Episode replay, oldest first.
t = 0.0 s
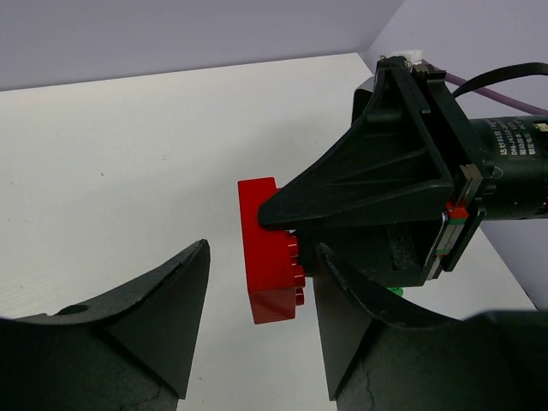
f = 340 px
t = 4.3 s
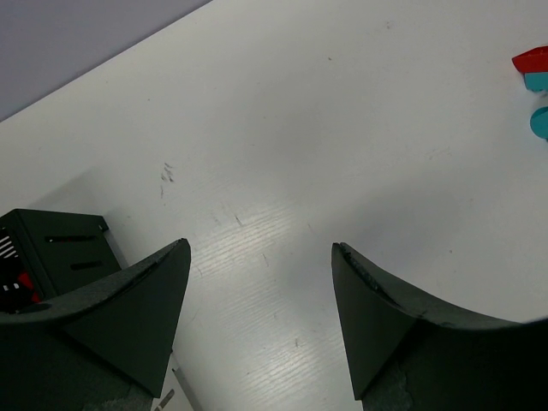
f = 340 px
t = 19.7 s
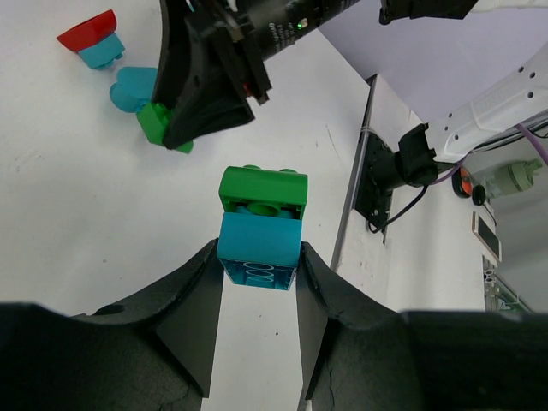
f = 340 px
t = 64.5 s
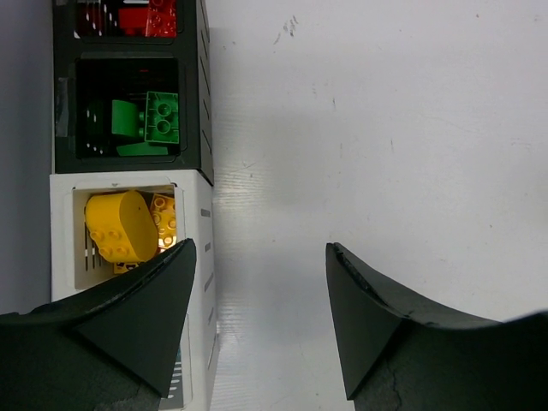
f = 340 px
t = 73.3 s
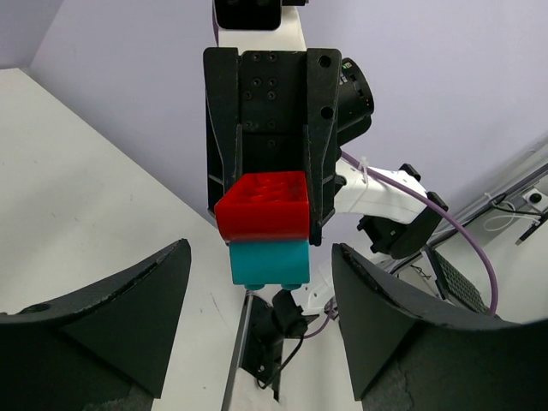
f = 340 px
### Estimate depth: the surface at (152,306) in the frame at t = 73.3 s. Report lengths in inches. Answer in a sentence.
The depth of the surface at (152,306) in the frame at t = 73.3 s is 4.1 in.

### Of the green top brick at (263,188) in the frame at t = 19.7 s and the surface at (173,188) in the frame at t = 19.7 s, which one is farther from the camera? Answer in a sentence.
Seen from the camera, of the surface at (173,188) in the frame at t = 19.7 s and the green top brick at (263,188) in the frame at t = 19.7 s the further one is the surface at (173,188) in the frame at t = 19.7 s.

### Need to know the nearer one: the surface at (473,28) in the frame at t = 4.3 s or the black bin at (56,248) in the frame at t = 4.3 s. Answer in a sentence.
Looking at the surface at (473,28) in the frame at t = 4.3 s and the black bin at (56,248) in the frame at t = 4.3 s, what sits nearer the lens is the black bin at (56,248) in the frame at t = 4.3 s.

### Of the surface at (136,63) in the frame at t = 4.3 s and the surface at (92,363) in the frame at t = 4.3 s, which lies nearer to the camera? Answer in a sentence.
Between the surface at (92,363) in the frame at t = 4.3 s and the surface at (136,63) in the frame at t = 4.3 s, the nearer to the camera turns out to be the surface at (92,363) in the frame at t = 4.3 s.

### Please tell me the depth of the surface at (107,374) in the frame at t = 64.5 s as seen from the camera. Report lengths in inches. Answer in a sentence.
The range from the camera to the surface at (107,374) in the frame at t = 64.5 s is 2.9 in.

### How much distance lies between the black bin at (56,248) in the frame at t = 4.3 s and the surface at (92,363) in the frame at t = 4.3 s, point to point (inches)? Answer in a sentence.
The real-world distance between the black bin at (56,248) in the frame at t = 4.3 s and the surface at (92,363) in the frame at t = 4.3 s is approximately 11.2 in.

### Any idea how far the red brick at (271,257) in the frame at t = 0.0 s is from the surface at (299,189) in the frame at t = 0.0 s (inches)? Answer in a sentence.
The 3D distance between the red brick at (271,257) in the frame at t = 0.0 s and the surface at (299,189) in the frame at t = 0.0 s comes to 1.4 in.

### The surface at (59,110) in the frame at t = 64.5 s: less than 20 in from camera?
yes

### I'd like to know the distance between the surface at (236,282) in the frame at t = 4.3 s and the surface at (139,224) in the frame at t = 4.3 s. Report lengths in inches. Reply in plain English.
Straight-line distance, the surface at (236,282) in the frame at t = 4.3 s to the surface at (139,224) in the frame at t = 4.3 s: 5.5 in.

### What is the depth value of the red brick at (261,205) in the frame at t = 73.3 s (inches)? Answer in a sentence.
The red brick at (261,205) in the frame at t = 73.3 s is at a depth of 4.4 in.

